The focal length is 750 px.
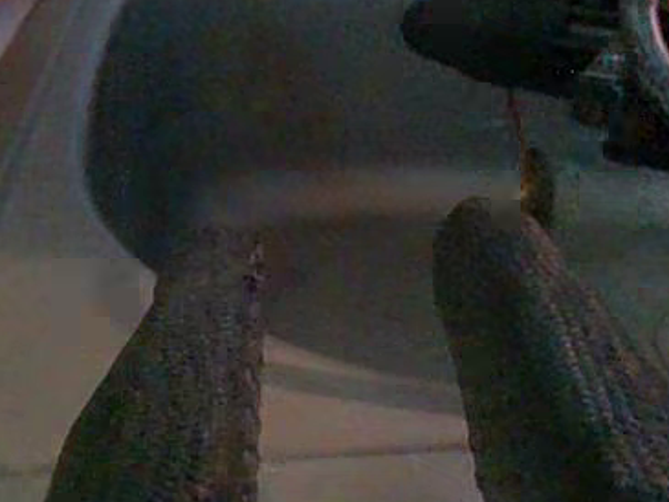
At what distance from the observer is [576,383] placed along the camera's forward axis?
0.068 meters

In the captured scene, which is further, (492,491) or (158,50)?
(158,50)

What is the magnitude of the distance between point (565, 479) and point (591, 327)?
0.62 inches

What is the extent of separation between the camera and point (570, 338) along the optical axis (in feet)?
0.239

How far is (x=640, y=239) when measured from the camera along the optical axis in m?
0.530

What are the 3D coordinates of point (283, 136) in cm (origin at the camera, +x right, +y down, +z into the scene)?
(-3.3, -7.3, 46.9)

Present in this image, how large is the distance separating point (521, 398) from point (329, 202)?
0.421 metres

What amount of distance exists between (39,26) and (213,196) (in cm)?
19.3

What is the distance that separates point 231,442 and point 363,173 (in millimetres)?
440

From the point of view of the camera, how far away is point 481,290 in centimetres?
8.8

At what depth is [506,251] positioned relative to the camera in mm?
88

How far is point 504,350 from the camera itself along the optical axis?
3.06 inches

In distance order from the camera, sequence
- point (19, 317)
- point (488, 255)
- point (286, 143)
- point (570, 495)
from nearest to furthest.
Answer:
point (570, 495), point (488, 255), point (19, 317), point (286, 143)

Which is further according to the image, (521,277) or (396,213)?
(396,213)

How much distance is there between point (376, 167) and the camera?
501 millimetres

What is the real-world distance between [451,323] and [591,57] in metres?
0.129

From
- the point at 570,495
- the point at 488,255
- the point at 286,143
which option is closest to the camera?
the point at 570,495

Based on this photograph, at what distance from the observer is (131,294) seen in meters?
0.150

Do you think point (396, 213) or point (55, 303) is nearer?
point (55, 303)

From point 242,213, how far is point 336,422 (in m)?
0.350

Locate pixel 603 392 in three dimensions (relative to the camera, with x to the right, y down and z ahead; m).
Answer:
(0.024, 0.012, 0.067)

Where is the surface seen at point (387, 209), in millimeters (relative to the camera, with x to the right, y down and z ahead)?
(35, -28, 498)

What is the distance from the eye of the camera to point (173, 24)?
365 mm
